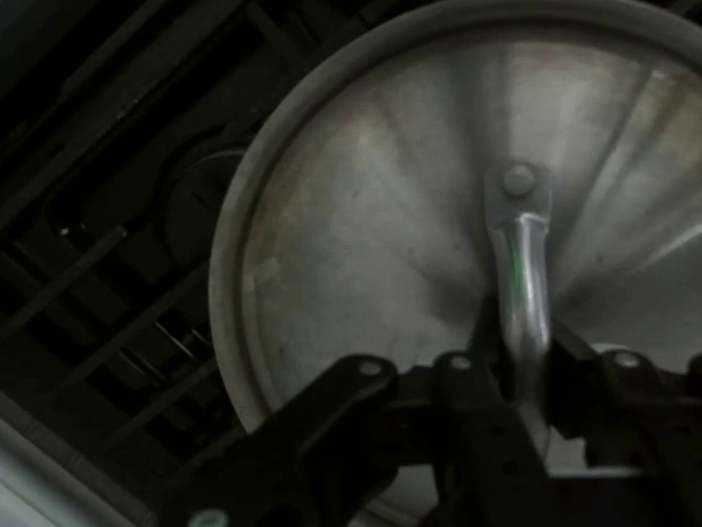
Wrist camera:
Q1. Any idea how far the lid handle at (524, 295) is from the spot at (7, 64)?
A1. ~13 inches

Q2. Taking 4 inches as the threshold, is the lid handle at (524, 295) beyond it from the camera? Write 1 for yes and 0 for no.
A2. 1

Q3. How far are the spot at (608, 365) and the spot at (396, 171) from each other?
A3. ~3 inches

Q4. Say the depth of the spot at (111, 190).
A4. ~17 inches

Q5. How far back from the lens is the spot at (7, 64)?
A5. ~14 inches

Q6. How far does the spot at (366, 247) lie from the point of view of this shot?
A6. ~7 inches

